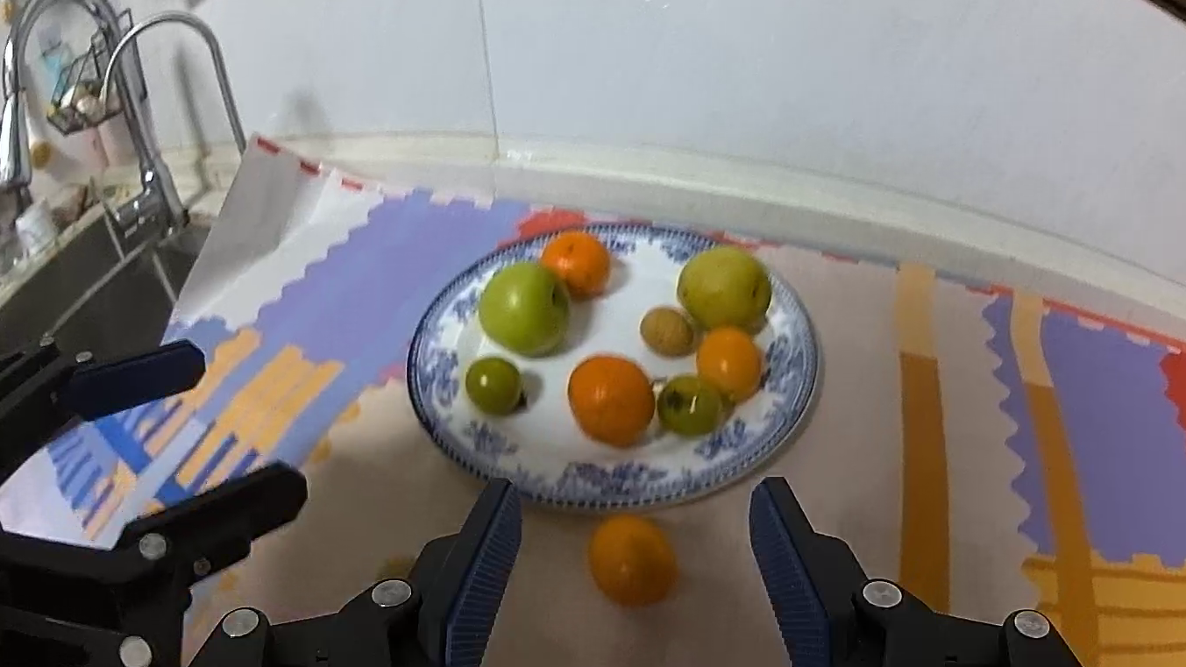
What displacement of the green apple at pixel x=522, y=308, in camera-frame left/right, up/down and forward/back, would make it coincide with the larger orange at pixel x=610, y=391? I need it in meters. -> right by 0.045, down by 0.037, back by 0.040
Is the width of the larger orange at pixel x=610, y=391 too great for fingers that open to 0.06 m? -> no
